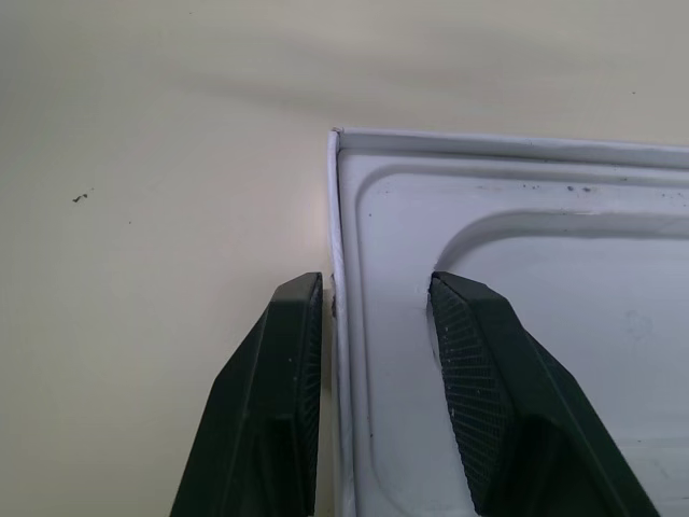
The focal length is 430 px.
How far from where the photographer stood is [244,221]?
0.117 metres

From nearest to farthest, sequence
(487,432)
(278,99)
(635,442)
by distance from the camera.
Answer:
1. (487,432)
2. (635,442)
3. (278,99)

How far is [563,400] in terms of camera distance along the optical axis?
0.061m

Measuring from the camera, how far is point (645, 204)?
0.370 ft

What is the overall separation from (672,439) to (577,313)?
0.034 metres

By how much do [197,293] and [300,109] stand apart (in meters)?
0.067

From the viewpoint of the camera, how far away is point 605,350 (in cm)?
10.5

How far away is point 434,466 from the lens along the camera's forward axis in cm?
8.4

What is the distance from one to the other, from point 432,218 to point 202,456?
73 millimetres

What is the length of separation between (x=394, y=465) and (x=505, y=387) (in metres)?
0.034

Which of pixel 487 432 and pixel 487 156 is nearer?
pixel 487 432

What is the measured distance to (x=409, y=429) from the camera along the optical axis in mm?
86

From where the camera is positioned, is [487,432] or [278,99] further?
[278,99]

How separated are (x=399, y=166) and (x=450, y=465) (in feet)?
0.229

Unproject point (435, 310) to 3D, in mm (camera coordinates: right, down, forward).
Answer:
(21, 11, 93)

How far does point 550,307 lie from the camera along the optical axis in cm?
10.8

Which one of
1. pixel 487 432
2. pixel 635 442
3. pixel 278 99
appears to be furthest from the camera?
pixel 278 99

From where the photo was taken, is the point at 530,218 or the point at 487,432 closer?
the point at 487,432

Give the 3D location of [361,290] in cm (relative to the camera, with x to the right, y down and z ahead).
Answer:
(0.5, 0.7, 9.5)

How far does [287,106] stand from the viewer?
0.443ft

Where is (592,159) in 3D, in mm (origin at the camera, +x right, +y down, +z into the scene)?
(68, -26, 113)

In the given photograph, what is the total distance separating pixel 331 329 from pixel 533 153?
70 millimetres

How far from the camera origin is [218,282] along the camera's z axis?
0.109 m
